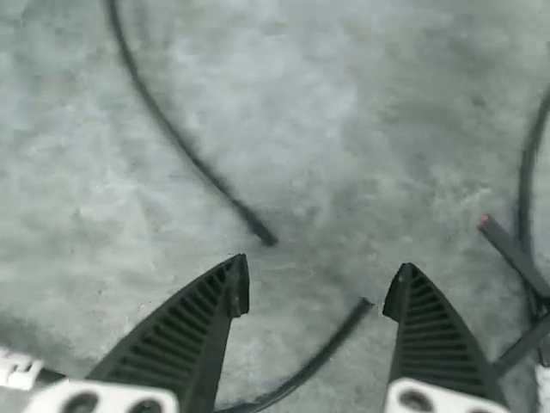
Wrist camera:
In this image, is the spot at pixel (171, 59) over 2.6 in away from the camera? yep
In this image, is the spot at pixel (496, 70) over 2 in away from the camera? yep
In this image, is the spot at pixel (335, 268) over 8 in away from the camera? nope
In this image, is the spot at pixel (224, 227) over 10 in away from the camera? nope
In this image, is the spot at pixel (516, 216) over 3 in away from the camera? yep
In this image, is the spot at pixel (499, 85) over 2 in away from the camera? yep
